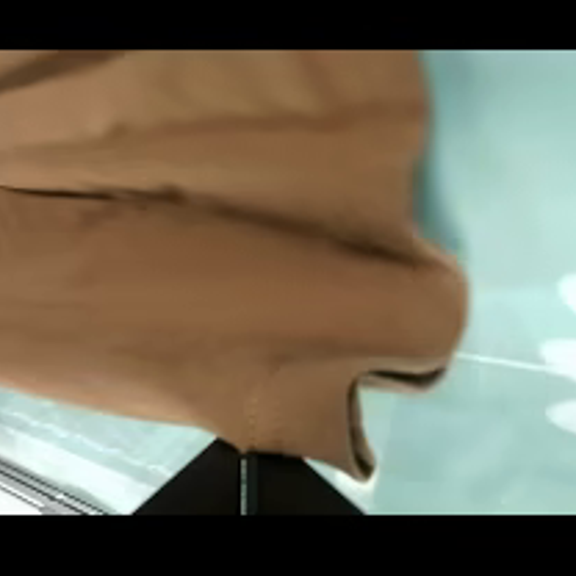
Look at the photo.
The spot at pixel column 430, row 375 is farther from the camera than the spot at pixel column 486, row 175 by 4.7 cm.
The direct distance between the spot at pixel column 416, row 416 and the spot at pixel column 328, row 101 works out to 12.8 cm.
A string stretched from the spot at pixel column 486, row 175 to the spot at pixel column 195, row 73 would measure 8.8 cm.
Between the spot at pixel column 422, row 139 and the spot at pixel column 416, row 416, the one lying at greater depth is the spot at pixel column 416, row 416.
In this image, the depth of the spot at pixel column 195, row 73 is roughly 18.9 cm.
The distance from the camera to the spot at pixel column 378, row 308 comes out to 21.1 cm.
A string stretched from the spot at pixel column 430, row 375 to the spot at pixel column 378, row 308 would measure 3.5 cm.
